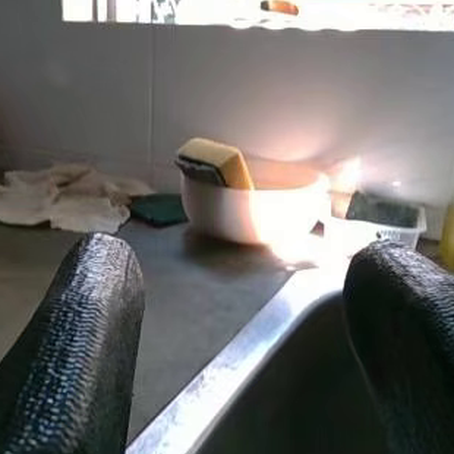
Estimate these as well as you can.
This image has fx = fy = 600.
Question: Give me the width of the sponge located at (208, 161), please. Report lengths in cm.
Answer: 3.6 cm

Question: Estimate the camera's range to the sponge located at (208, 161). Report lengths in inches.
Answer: 20.0 in

